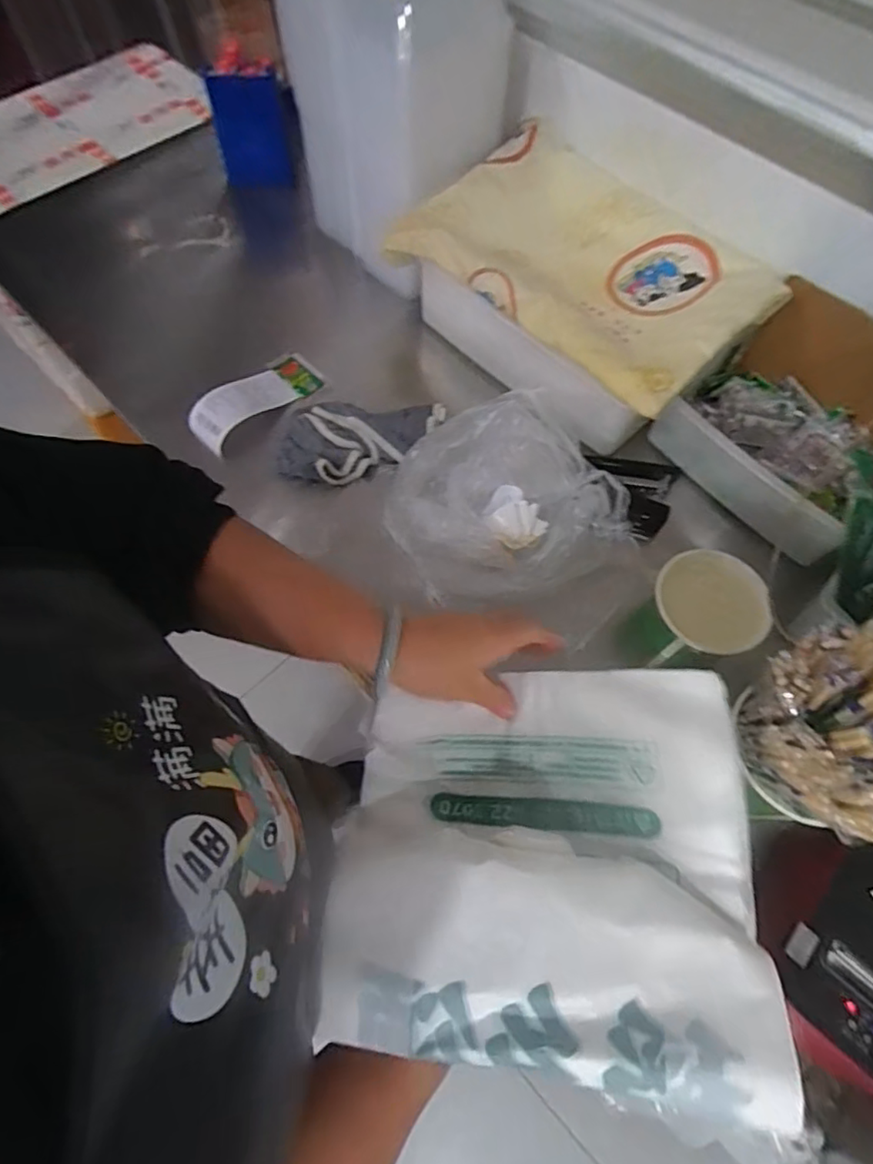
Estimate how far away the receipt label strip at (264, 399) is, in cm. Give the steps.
Edges: (196, 438), (307, 362)
Real span ≈ 16.4 cm
Span in the image = √((307 - 196)² + (438 - 362)²) = 135 px
Focal length ≈ 580 px
Distance = focal length · real span / span in the image = 580 · 16.4 / 135 = 70.5 cm
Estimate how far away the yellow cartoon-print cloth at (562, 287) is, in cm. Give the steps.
Edges: (454, 182), (721, 354)
Real span ≈ 35.7 cm
Span in the image = √((721 - 454)² + (354 - 182)²) = 318 px
Distance = focal length · real span / span in the image = 580 · 35.7 / 318 = 65.1 cm
